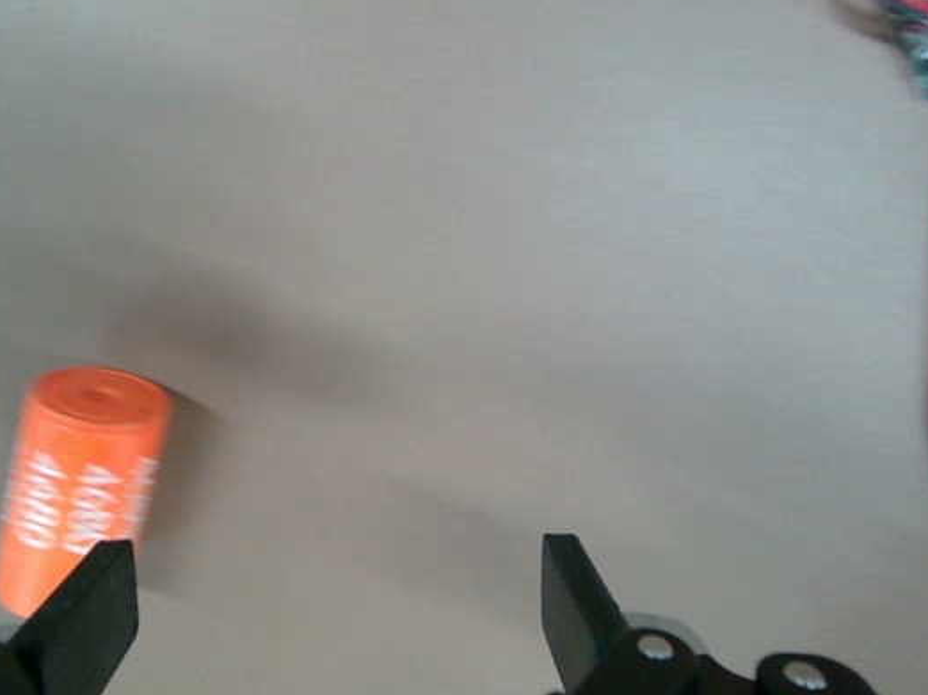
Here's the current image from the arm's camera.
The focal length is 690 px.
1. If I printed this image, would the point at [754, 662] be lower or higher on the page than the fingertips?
lower
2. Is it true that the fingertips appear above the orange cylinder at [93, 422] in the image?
no
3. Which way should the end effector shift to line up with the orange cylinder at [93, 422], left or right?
left
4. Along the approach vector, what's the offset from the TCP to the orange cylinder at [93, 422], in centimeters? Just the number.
6.6
